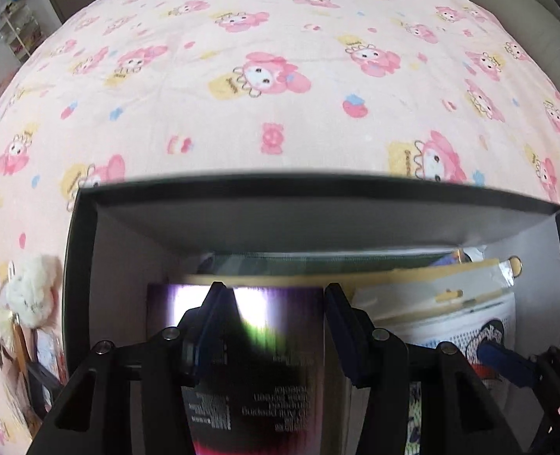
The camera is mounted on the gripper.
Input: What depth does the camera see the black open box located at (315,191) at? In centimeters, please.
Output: It's about 8.4 centimeters away.
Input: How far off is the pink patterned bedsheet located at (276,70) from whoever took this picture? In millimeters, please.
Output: Somewhere near 221 millimeters.
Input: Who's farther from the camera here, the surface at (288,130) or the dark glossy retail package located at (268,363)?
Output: The surface at (288,130), it's more distant.
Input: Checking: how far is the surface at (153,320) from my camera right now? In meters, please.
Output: Somewhere near 0.120 meters.
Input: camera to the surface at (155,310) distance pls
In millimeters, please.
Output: Maybe 122 millimeters.
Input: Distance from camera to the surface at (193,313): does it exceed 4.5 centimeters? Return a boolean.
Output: True
